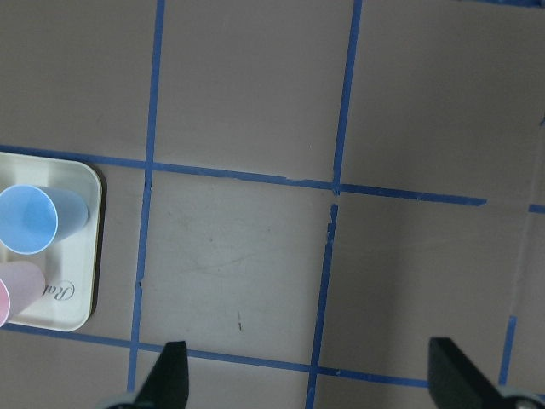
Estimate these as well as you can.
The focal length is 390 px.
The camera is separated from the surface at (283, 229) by 50.5 centimetres.
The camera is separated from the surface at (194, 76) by 49.3 centimetres.
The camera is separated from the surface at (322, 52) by 48.2 centimetres.
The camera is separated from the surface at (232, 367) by 52.6 centimetres.
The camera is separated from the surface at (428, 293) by 50.3 centimetres.
